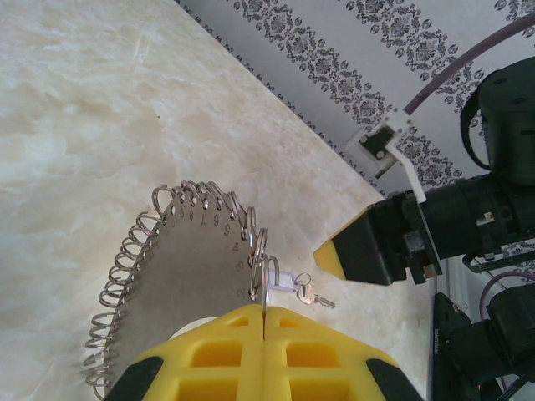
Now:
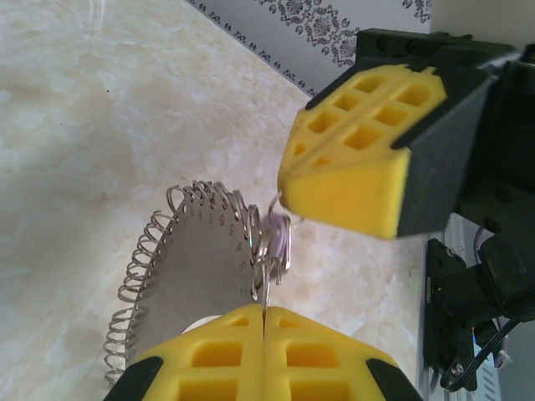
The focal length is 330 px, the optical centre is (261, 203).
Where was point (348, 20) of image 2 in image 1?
[370, 84]
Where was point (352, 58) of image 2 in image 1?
[370, 118]
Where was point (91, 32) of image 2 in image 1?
[148, 65]
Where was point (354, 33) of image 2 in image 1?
[375, 97]
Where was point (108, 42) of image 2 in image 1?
[161, 76]
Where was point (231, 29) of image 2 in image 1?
[263, 80]
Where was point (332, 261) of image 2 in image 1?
[347, 300]
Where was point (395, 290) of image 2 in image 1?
[405, 337]
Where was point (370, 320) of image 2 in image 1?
hidden
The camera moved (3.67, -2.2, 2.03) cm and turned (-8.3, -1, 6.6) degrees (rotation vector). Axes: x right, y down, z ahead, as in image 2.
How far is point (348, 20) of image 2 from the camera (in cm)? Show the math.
Same point in image 1: (370, 84)
Lens distortion: small
Corrected for the turn = (370, 84) rotated by (8.3, 1, -6.6) degrees = (366, 12)
Shift in x = 366 - 348 = 18 px
Pixels from centre = 366 - 261 = 105 px
Depth = (focal length · move right - pixels from centre · move ahead) / shift = (330 · 3.67 - 105 · 2.03) / 18 = (1211.1 - 213.15) / 18 = 997.95 / 18 = 55.4 cm
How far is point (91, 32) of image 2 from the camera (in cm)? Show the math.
Same point in image 1: (148, 65)
Lens distortion: small
Corrected for the turn = (148, 65) rotated by (8.3, 1, -6.6) degrees = (128, 21)
Shift in x = 128 - 91 = 37 px
Pixels from centre = 128 - 261 = -133 px
Depth = (focal length · move right - pixels from centre · move ahead) / shift = (330 · 3.67 - (-133) · 2.03) / 37 = (1211.1 - (-269.99)) / 37 = 1481.09 / 37 = 40.0 cm
